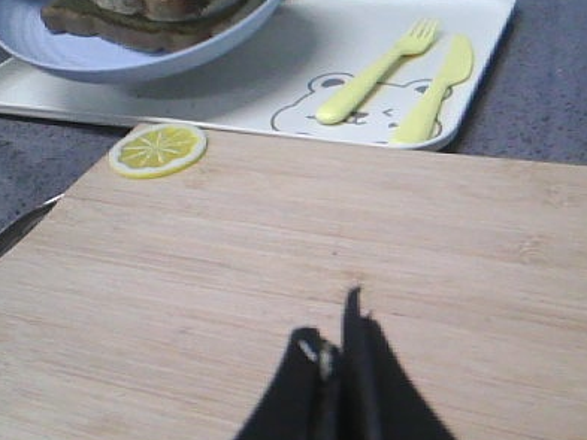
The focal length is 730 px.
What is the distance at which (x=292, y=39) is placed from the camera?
59.9cm

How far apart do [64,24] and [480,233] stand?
1.182ft

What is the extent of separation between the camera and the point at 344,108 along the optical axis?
0.48m

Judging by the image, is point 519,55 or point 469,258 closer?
point 469,258

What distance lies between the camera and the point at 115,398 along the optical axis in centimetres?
29.8

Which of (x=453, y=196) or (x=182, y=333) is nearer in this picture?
(x=182, y=333)

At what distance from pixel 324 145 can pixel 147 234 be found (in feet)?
0.39

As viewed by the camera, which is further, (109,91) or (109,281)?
(109,91)

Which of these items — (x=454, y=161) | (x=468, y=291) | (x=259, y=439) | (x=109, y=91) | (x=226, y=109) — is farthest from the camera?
(x=109, y=91)

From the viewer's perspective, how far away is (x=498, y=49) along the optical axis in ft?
1.79

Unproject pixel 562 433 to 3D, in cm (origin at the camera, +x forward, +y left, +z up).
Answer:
(25.6, -9.3, -7.4)

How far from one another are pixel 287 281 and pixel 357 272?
3.2 centimetres

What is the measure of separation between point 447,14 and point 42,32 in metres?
0.32

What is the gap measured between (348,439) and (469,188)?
298 millimetres

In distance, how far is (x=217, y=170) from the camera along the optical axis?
1.391ft

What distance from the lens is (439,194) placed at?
37.7 centimetres

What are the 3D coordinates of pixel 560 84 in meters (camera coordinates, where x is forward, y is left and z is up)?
(0.490, -0.181, 0.092)

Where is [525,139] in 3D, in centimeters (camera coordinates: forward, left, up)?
(44.0, -14.1, 4.9)

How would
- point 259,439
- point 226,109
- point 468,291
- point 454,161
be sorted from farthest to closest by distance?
point 226,109 > point 454,161 > point 468,291 > point 259,439

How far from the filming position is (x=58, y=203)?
16.45 inches

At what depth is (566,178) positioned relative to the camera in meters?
0.37

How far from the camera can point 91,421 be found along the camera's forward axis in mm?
291

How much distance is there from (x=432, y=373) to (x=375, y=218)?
0.10 metres
